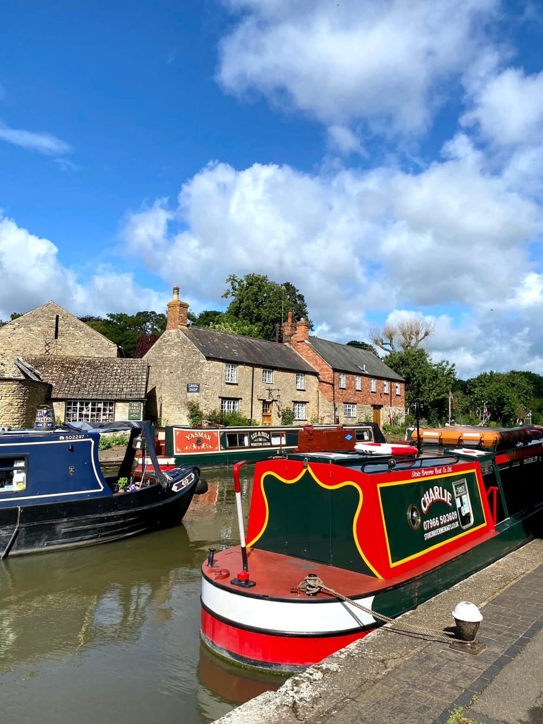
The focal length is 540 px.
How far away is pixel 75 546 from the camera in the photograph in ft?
33.5

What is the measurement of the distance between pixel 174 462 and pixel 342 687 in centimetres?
1560

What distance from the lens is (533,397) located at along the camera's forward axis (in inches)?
3002

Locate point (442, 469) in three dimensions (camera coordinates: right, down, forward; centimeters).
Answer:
(218, 138, 686)

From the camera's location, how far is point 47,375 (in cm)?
2581

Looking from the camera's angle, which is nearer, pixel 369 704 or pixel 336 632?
pixel 369 704

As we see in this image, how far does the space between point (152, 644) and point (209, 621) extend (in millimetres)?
1309

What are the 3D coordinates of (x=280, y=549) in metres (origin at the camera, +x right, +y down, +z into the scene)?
(0.10, 2.19, 6.27)

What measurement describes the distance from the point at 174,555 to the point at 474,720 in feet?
25.3

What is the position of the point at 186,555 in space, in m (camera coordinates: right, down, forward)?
(-1.64, 3.72, 10.32)

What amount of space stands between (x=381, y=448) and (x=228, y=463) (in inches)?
559

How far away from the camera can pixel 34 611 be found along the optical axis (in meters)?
7.59

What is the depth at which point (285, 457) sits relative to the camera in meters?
6.60

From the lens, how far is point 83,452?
1055 centimetres

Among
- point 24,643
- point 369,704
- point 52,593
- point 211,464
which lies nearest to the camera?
point 369,704

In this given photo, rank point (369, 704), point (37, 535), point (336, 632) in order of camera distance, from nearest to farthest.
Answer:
point (369, 704)
point (336, 632)
point (37, 535)

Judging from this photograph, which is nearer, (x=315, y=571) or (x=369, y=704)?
(x=369, y=704)

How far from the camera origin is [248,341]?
3266cm

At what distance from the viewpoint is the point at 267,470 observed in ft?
21.4

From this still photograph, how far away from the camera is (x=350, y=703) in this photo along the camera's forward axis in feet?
11.9

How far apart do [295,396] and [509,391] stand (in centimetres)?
2453

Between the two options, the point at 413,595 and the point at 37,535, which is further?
the point at 37,535

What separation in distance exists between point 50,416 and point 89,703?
7.06 m
